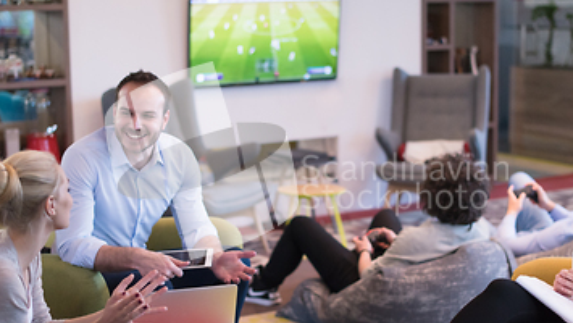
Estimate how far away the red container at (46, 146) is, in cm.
507.4
